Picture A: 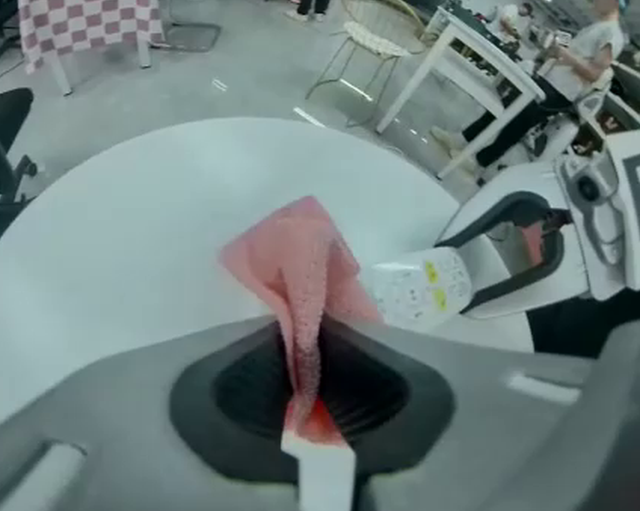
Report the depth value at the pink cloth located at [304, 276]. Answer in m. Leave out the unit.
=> 0.097
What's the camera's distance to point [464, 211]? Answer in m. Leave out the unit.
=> 0.163
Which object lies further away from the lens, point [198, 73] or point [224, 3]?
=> point [224, 3]
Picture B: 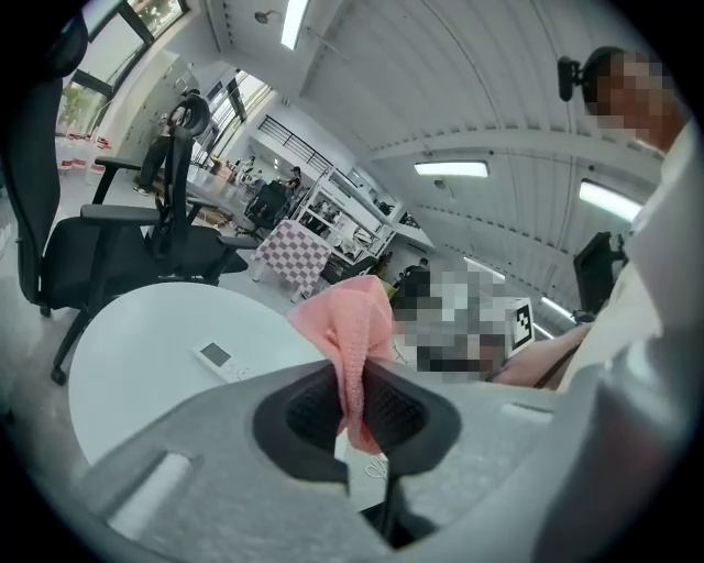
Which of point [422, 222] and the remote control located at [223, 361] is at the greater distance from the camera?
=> point [422, 222]
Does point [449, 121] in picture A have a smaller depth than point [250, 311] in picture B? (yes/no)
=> no
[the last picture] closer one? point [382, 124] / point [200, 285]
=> point [200, 285]
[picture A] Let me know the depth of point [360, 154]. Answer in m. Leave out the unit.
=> 0.210
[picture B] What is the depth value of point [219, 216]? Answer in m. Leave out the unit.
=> 2.337
